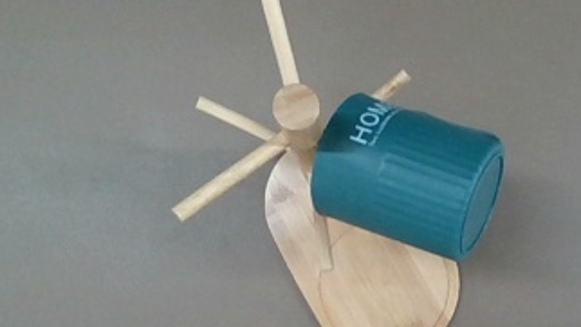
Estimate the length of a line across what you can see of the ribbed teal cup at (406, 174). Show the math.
True size ≈ 7.6 cm
Edges: (386, 236), (426, 114)
Size in the image = √((426 − 386)² + (236 − 114)²) = 128 px
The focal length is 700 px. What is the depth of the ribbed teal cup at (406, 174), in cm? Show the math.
Distance = focal length × true size ÷ size in the image = 700 × 7.6 ÷ 128 = 41.6 cm
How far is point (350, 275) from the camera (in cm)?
64.3
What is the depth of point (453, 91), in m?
0.66
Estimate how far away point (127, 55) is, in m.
0.64
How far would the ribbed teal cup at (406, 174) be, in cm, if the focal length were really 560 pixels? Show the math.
Distance = focal length × true size ÷ size in the image = 560 × 7.6 ÷ 128 = 33.2 cm
